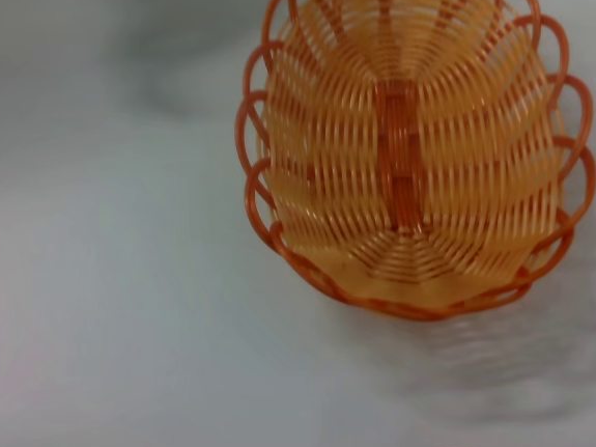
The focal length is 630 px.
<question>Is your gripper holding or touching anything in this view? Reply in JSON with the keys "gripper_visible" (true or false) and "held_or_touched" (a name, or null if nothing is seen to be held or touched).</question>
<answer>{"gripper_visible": false, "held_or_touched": null}</answer>
<question>depth from camera for the orange openwork basket located at column 414, row 135</question>
<answer>269 millimetres</answer>
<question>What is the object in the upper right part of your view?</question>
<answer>It is a woven oval basket.</answer>
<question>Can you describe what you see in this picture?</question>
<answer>An empty woven basket with a looped orange rim and an orange strip woven across its base sits on a plain, pale surface.</answer>
<question>Of the two, point column 447, row 335 and point column 323, row 35, which is closest to the camera?</question>
<answer>point column 447, row 335</answer>
<question>How far from the camera would you say point column 498, row 368 is?</question>
<answer>227 millimetres</answer>
